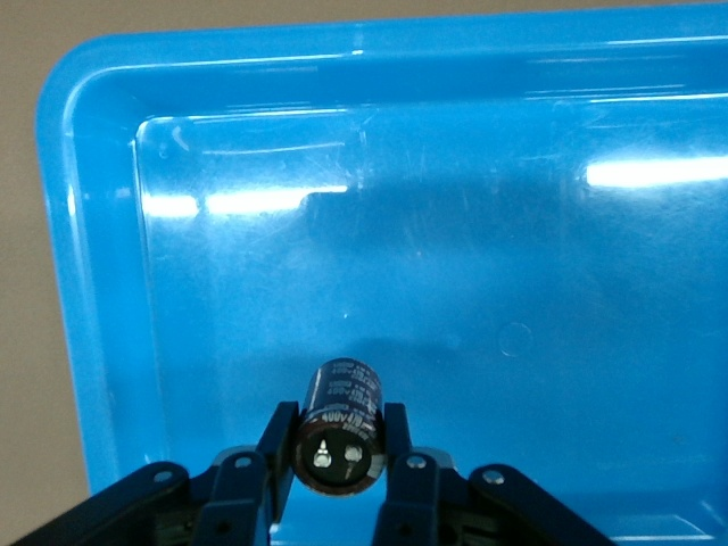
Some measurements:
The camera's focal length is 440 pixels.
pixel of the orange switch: not visible
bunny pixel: not in the image
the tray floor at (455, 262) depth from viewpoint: 20 cm
